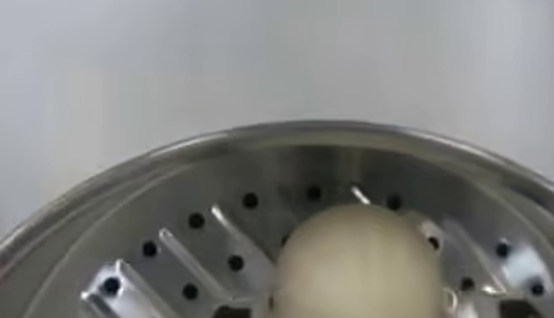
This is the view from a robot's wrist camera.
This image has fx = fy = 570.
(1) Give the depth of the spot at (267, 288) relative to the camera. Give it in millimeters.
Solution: 247
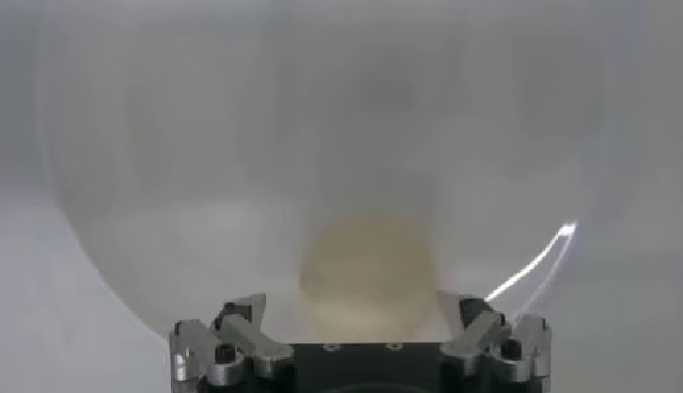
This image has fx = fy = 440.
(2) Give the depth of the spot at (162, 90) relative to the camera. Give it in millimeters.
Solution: 236
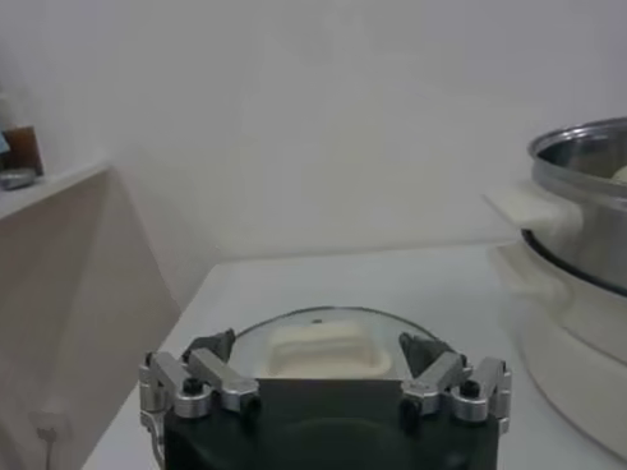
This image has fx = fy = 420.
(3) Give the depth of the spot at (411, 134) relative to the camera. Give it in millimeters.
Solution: 646
